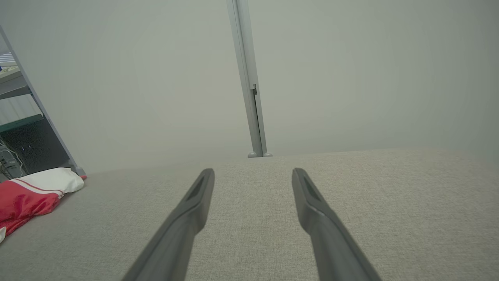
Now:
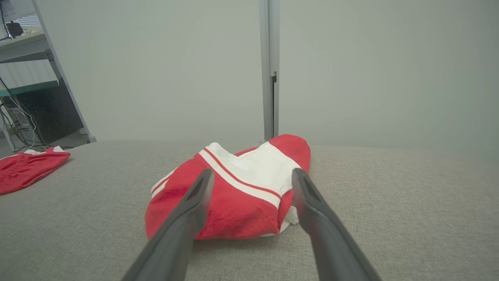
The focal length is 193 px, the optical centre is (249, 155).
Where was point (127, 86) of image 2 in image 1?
[109, 114]
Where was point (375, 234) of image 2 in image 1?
[365, 251]
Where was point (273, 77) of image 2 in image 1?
[254, 90]
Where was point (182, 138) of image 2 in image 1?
[170, 160]
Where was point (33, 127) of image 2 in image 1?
[20, 164]
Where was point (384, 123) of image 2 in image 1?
[368, 123]
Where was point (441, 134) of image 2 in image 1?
[425, 126]
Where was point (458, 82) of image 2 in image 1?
[434, 74]
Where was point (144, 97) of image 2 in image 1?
[128, 123]
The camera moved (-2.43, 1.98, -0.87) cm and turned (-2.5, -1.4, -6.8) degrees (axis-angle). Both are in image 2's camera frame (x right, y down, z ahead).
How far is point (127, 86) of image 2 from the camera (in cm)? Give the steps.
Match in image 1: (109, 114)
Lens distortion: small
Without the rotation = (109, 114) rotated by (2.5, 1.4, 6.8) degrees = (121, 90)
Disparity in x = 121 - 127 = -6 px, too small to triangulate
Estimated depth ~ 86.2 cm
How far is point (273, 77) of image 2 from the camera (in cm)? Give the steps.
Match in image 1: (254, 90)
Lens distortion: small
Without the rotation = (254, 90) rotated by (2.5, 1.4, 6.8) degrees = (267, 82)
Disparity in x = 267 - 273 = -6 px, too small to triangulate
Estimated depth ~ 69.3 cm
